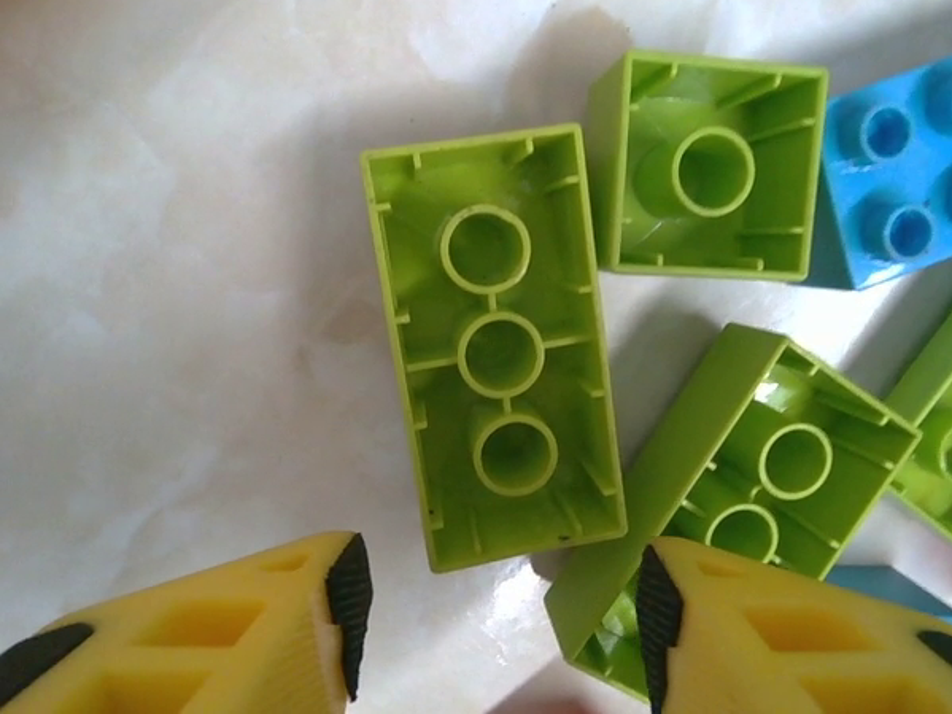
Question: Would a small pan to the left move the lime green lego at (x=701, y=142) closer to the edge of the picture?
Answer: yes

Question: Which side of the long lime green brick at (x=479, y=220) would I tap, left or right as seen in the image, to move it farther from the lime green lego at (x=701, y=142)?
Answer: right

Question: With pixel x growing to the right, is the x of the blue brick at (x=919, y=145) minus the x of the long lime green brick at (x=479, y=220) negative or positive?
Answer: positive

